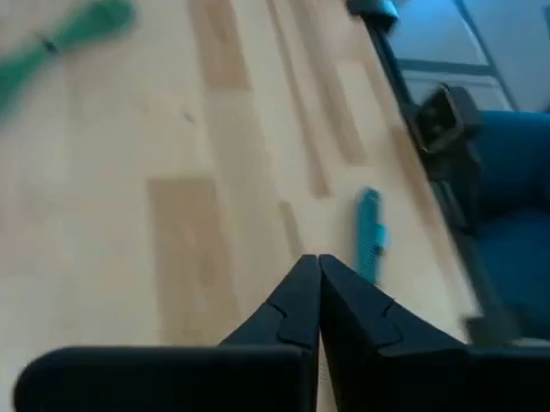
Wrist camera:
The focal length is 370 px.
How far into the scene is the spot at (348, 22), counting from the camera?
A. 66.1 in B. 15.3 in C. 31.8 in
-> B
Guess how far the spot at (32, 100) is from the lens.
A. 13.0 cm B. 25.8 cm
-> B
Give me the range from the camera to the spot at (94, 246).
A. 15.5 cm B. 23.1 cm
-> B
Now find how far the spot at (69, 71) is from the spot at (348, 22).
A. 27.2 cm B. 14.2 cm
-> A
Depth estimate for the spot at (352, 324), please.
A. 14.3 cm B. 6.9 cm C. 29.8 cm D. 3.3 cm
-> B
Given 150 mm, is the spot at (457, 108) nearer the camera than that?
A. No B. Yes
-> A
